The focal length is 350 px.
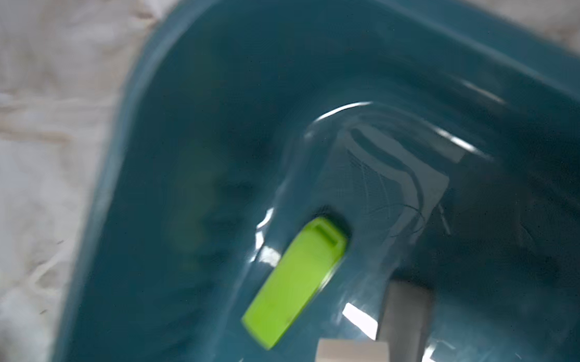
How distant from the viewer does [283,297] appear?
0.140m

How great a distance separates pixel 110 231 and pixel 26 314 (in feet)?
0.665

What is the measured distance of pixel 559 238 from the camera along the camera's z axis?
0.313 ft

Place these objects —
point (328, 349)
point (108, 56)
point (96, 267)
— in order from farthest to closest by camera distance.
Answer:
point (108, 56) → point (96, 267) → point (328, 349)

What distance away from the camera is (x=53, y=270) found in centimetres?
23.3

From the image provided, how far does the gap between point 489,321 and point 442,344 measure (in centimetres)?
1.9

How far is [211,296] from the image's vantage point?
0.155 meters

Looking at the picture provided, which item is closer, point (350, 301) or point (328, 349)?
point (328, 349)

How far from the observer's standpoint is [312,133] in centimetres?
13.5

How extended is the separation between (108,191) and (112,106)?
0.371 feet

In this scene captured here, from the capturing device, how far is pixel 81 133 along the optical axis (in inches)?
8.21

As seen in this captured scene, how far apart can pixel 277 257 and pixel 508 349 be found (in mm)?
93

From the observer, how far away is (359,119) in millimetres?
126

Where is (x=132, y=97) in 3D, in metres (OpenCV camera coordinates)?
(-0.034, -0.017, 0.089)

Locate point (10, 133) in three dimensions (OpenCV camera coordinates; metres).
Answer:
(-0.157, -0.023, 0.239)

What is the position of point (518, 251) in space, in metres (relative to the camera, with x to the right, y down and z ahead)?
(0.075, 0.021, 0.102)

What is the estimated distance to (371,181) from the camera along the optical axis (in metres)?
0.126

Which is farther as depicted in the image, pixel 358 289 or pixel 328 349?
pixel 358 289

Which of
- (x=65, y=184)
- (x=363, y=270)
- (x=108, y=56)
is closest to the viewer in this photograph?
(x=363, y=270)

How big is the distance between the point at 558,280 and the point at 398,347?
5.8 cm

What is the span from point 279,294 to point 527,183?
9.8cm

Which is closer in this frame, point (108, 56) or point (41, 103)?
point (108, 56)

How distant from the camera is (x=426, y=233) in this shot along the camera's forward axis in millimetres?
116
